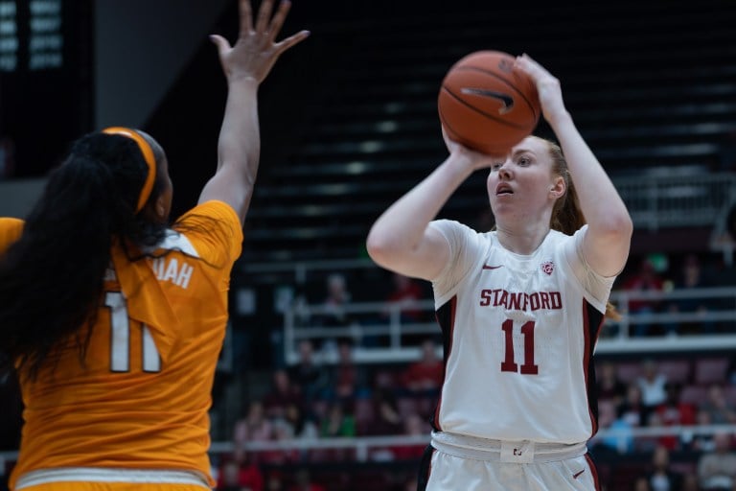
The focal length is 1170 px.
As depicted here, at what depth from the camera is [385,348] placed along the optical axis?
16.4 meters

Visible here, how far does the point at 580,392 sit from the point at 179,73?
15500mm

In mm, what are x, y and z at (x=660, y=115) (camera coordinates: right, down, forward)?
(5152, -2285, 20594)

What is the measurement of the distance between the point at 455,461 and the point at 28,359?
1.70 m

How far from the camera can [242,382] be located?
637 inches

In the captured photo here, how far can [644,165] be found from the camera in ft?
64.6

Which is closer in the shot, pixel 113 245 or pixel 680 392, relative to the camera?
pixel 113 245

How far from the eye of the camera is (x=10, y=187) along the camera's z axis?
1667 centimetres

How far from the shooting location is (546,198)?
432 cm

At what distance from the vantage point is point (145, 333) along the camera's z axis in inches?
118

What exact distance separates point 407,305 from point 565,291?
1160 cm

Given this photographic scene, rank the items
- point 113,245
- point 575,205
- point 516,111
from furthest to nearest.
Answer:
point 575,205 → point 516,111 → point 113,245

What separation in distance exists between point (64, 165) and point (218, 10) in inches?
687

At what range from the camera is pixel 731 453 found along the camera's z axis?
1201 centimetres

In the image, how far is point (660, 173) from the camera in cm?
1891

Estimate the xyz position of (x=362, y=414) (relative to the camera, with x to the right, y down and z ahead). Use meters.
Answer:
(-0.06, 2.03, 14.07)

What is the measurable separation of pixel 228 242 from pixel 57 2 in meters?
14.3

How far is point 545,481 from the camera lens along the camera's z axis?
4.03 meters

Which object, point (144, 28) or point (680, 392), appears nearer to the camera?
point (680, 392)

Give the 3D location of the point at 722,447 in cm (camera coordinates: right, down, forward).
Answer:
(361, 206, 1192)

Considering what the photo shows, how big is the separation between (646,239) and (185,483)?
1533cm

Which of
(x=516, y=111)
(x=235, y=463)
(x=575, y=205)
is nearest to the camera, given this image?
(x=516, y=111)

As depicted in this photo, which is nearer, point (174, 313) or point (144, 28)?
point (174, 313)
